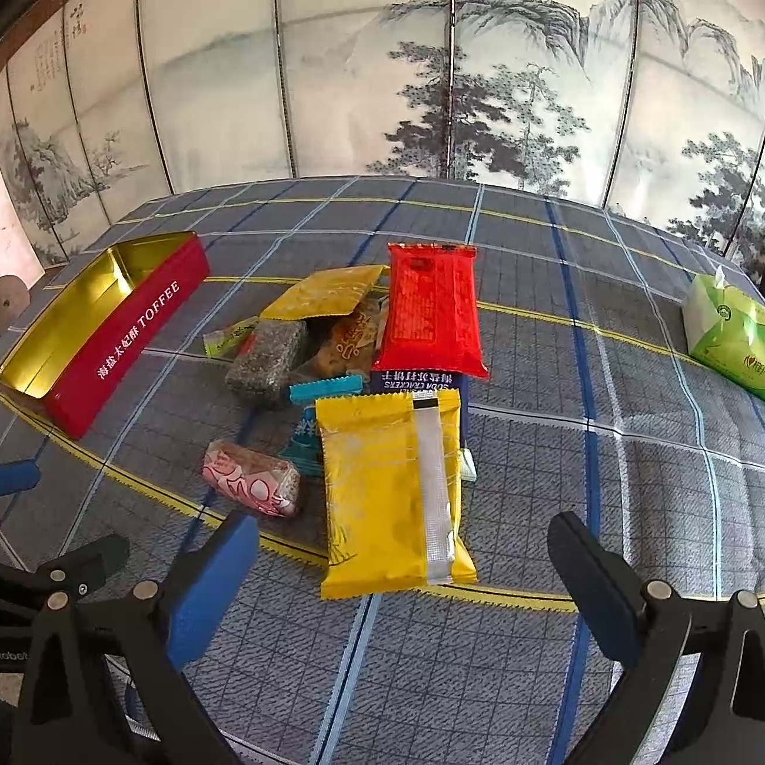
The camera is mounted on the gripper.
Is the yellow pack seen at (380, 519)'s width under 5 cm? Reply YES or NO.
NO.
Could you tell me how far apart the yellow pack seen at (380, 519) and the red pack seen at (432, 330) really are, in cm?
My estimate is 10.4 cm.
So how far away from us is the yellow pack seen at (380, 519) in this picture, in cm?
15.5 cm or so.
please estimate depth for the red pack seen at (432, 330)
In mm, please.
197 mm, roughly.
